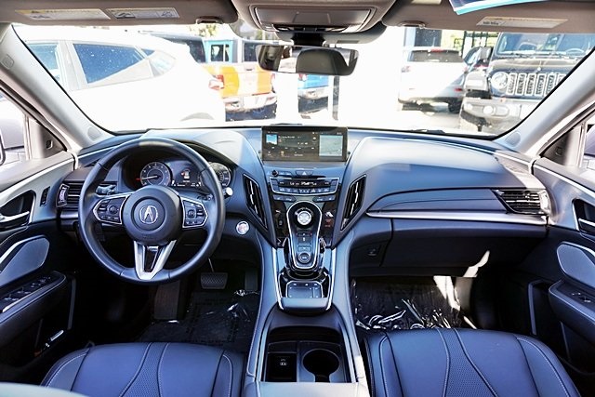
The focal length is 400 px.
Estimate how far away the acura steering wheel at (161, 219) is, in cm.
102.5
